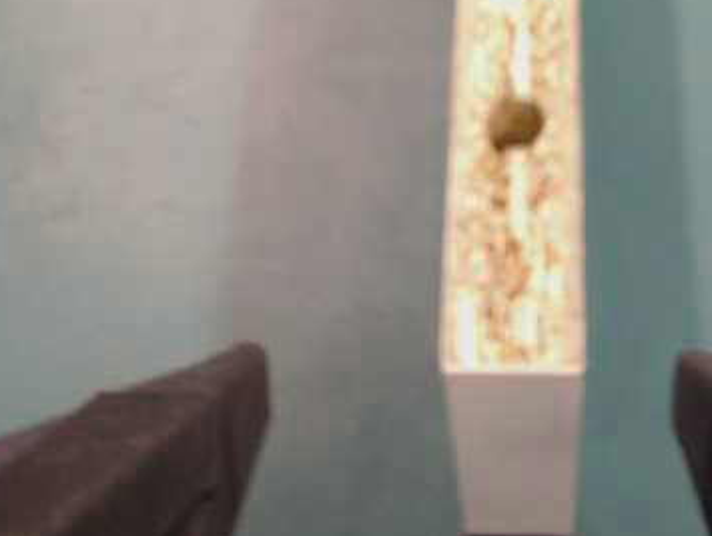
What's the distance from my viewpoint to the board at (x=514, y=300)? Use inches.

6.5

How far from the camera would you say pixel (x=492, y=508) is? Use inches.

7.5

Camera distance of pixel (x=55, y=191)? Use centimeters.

24.0

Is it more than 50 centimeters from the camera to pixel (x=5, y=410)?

no

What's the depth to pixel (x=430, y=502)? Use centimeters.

20.0

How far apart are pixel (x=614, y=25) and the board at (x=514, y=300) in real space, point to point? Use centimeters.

10.2

